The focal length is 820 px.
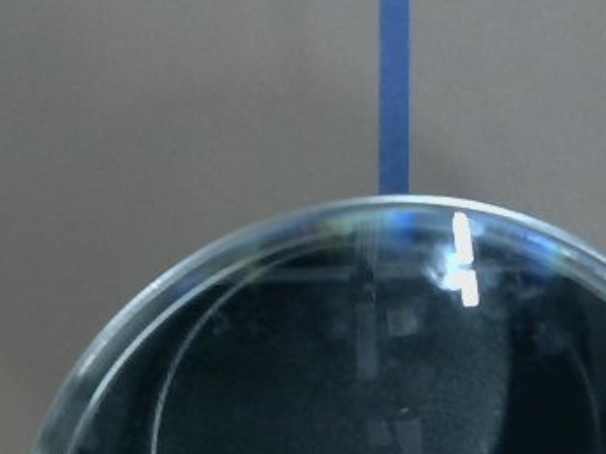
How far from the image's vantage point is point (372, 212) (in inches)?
7.87

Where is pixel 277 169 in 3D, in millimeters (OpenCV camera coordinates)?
(-8, -19, 273)

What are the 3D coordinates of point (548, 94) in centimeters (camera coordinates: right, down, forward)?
(8.2, -4.5, 27.2)

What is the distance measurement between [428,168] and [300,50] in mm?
58

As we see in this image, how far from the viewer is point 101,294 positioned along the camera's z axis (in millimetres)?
274

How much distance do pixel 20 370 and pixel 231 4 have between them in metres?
0.14

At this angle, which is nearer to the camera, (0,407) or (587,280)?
(587,280)

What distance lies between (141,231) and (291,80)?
0.231 ft

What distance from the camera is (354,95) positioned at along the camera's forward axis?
0.27m

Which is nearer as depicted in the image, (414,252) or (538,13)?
(414,252)

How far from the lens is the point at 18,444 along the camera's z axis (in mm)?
276

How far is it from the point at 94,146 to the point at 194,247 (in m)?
0.05

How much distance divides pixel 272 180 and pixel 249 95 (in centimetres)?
2.9

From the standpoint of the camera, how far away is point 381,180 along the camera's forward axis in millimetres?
273

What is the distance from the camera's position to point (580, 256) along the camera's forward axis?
0.20m

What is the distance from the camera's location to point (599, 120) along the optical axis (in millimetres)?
272

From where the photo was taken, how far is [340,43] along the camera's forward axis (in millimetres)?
271

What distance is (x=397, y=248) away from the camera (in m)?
0.21

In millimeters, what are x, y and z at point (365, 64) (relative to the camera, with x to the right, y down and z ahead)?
(21, -54, 272)
